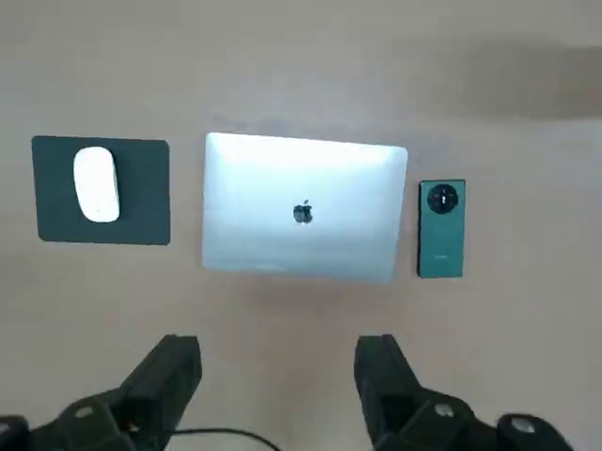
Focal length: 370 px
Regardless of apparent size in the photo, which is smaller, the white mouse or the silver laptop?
the white mouse
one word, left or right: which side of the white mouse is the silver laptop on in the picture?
right
